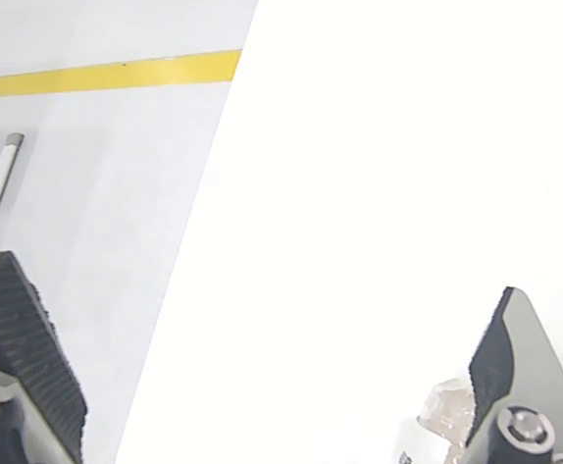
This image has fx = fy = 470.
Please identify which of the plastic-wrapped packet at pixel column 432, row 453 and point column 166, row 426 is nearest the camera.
The plastic-wrapped packet at pixel column 432, row 453 sits closer.

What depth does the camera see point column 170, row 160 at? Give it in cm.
I'd estimate 135.2 cm.

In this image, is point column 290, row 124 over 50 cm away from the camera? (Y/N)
N

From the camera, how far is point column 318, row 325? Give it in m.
About 0.344 m from the camera.

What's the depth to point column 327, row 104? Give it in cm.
It's roughly 40.1 cm from the lens.

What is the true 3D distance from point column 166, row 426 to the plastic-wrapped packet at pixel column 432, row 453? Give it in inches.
It's about 9.0 in.

